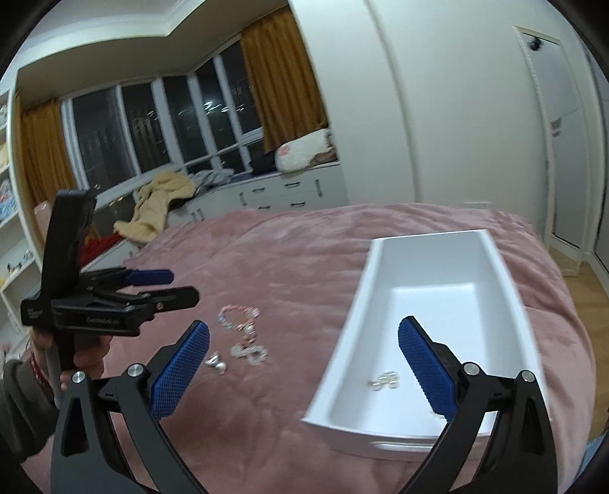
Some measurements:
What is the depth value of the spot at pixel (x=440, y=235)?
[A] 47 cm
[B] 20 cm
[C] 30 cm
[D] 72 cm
[C]
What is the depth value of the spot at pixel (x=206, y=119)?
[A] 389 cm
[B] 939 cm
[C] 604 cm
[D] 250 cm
[D]
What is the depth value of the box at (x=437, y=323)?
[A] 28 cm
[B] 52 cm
[A]
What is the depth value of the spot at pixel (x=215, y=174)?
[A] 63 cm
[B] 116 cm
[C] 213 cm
[C]
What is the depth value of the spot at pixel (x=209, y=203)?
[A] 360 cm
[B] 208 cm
[B]
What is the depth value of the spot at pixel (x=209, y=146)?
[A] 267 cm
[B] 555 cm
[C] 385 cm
[A]
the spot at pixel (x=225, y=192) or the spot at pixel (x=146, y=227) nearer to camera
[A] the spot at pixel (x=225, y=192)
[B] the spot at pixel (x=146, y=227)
[B]
